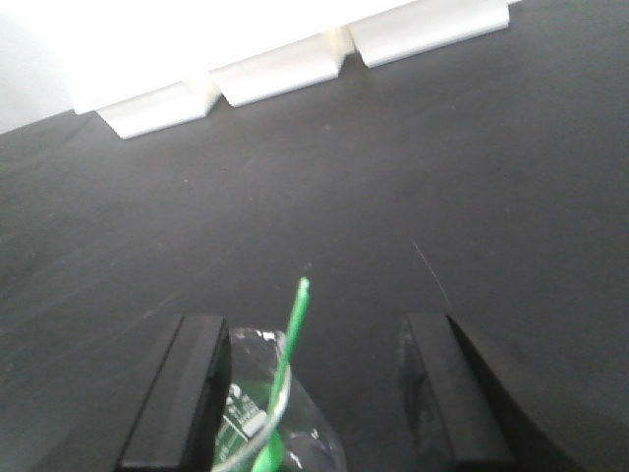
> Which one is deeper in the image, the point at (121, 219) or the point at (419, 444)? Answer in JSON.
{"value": "point at (121, 219)"}
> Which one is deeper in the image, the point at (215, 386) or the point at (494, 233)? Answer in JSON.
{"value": "point at (494, 233)"}
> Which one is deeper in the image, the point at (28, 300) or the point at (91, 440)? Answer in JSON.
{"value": "point at (28, 300)"}
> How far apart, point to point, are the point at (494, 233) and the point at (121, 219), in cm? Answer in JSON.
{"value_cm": 31.8}
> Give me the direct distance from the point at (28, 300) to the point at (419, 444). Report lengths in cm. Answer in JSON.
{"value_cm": 38.0}
